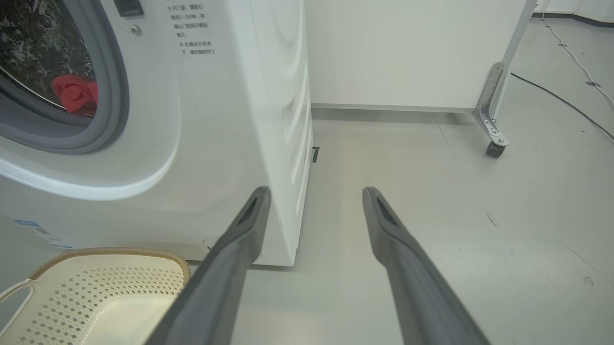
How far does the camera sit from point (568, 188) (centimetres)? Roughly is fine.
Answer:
The camera is 59 centimetres from point (568, 188).
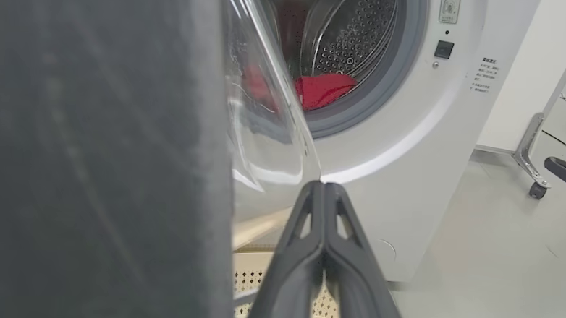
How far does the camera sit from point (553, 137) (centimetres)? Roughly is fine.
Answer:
The camera is 149 centimetres from point (553, 137).
